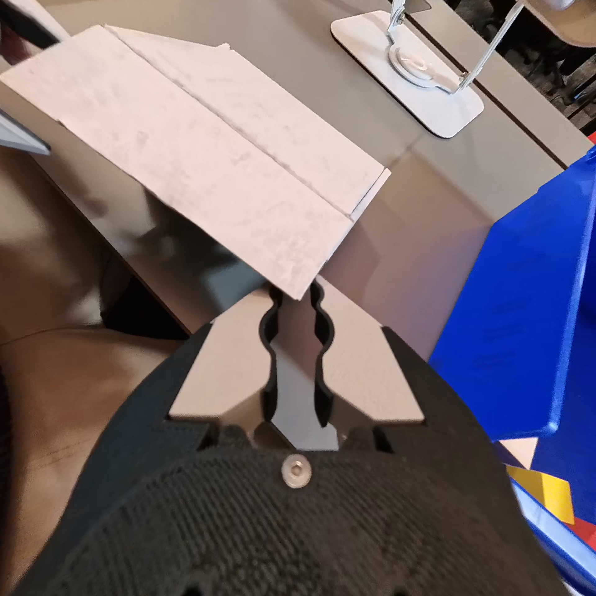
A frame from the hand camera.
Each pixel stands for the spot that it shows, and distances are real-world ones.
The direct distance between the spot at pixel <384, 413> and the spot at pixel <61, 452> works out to 0.231 m.
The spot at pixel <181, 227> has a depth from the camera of 0.187 m.
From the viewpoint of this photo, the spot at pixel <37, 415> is 0.179 m away.
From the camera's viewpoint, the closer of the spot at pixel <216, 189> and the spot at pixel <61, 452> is the spot at pixel <216, 189>.
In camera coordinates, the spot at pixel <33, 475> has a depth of 0.167 m.
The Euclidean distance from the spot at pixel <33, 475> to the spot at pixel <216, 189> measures 0.225 m.
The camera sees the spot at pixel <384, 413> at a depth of 0.065 m.
